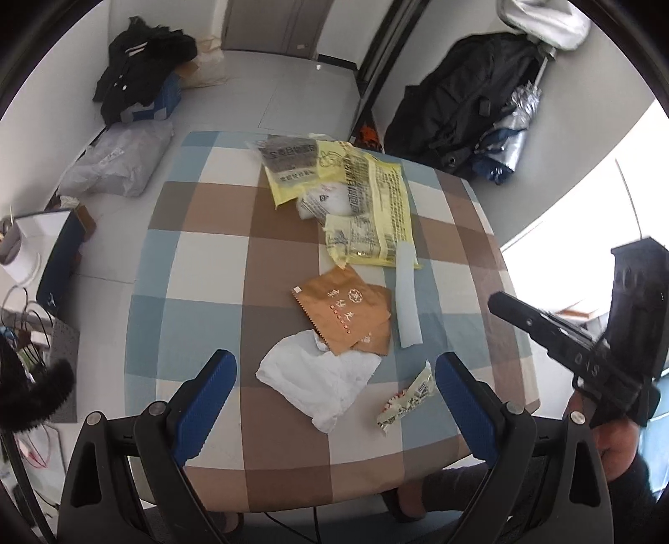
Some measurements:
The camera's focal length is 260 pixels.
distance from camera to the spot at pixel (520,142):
12.2in
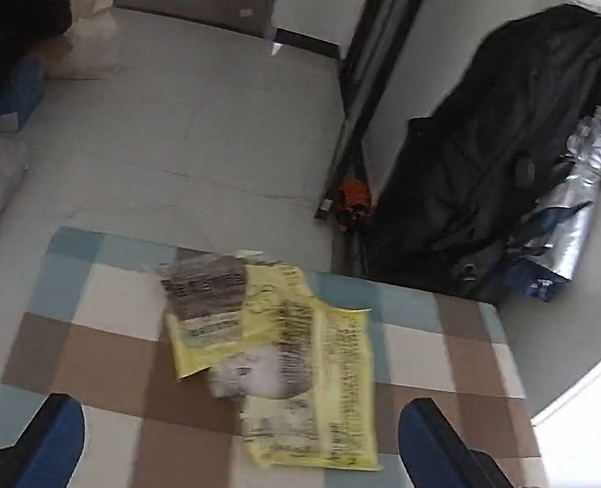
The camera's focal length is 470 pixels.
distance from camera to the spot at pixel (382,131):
50.4in
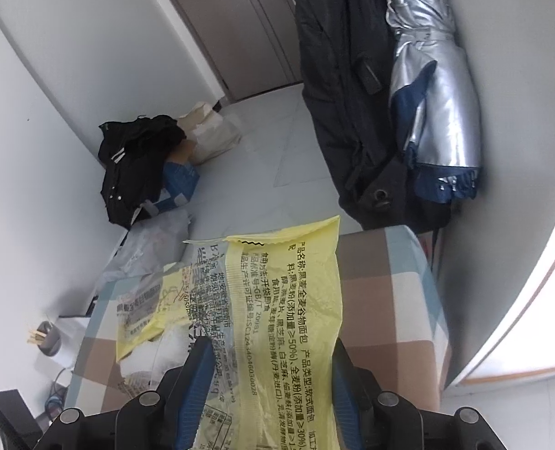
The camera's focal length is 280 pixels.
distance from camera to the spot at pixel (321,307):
4.0in
